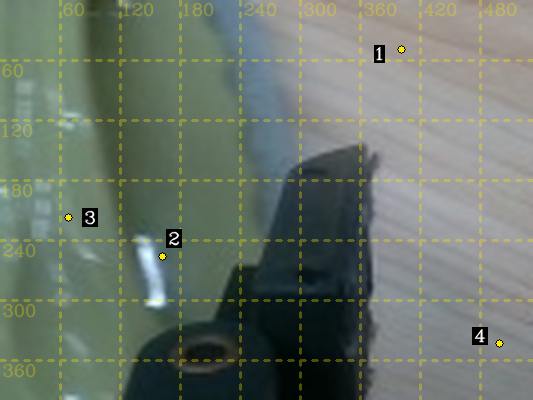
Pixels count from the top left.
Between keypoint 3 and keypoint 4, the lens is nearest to keypoint 3.
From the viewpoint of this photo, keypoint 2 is 0.143 m away.
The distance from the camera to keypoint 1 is 0.211 m.
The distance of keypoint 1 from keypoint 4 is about 0.080 m.
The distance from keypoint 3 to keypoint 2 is 0.017 m.
